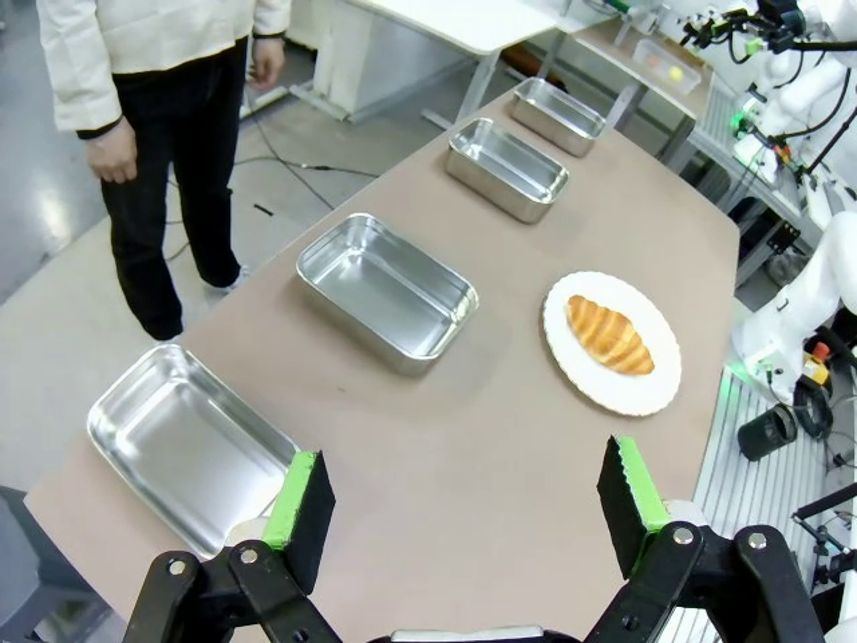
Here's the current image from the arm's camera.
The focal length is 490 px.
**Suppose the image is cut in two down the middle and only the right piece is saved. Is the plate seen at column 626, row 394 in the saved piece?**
yes

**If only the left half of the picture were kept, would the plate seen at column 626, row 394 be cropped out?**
yes

